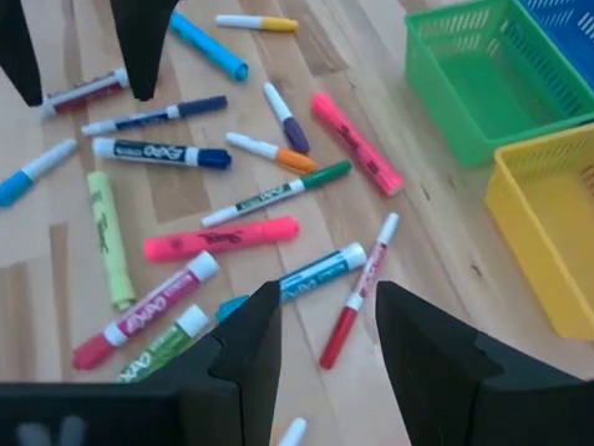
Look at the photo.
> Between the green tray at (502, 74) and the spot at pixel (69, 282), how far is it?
It comes to 44 centimetres.
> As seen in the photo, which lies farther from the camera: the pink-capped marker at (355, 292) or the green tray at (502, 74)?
The green tray, by depth.
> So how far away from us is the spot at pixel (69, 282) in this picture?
31 centimetres or so.
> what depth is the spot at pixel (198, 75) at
41 centimetres, roughly.
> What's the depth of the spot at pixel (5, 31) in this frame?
About 18 centimetres.
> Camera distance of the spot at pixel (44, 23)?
It's about 43 centimetres away.
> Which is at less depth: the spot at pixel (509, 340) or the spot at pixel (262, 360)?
The spot at pixel (262, 360) is in front.
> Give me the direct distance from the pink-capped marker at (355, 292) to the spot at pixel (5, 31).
Roughly 26 centimetres in a straight line.
